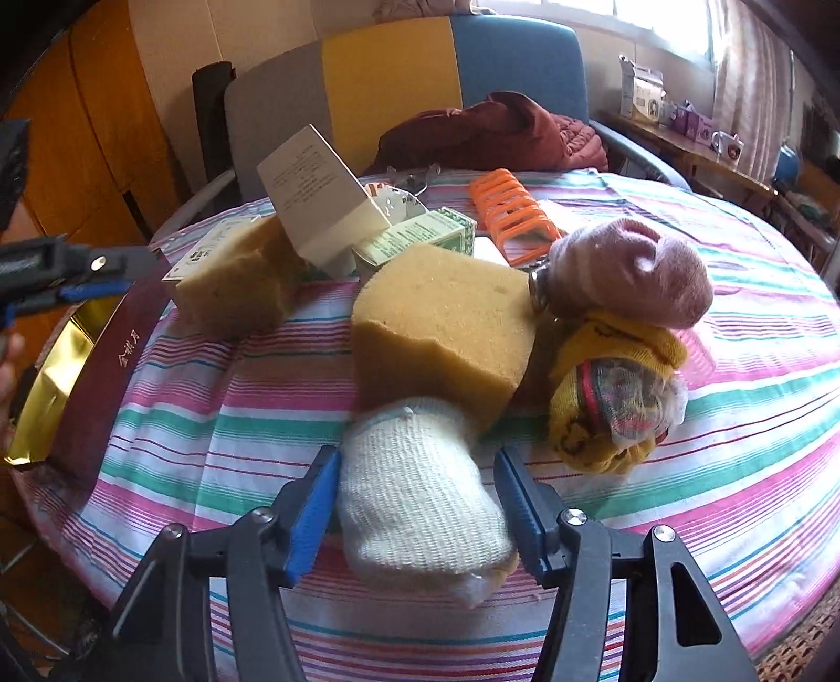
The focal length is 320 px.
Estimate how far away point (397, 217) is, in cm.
21.5
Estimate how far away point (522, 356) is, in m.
0.12
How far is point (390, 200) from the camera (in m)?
0.22
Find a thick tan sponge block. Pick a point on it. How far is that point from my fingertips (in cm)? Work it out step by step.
Where the fingertips would meet: pixel (419, 449), depth ≈ 12.9 cm
Thick tan sponge block: pixel (444, 323), depth ≈ 12.1 cm
Ahead = object depth − fingertip depth = 12.1 − 12.9 = -0.8 cm
Right of the fingertips ≈ 0.9 cm
Down from the fingertips ≈ -5.1 cm
Total distance = √(ahead² + right² + down²) = √((-0.8)² + 0.9² + (-5.1)²) = 5.2 cm
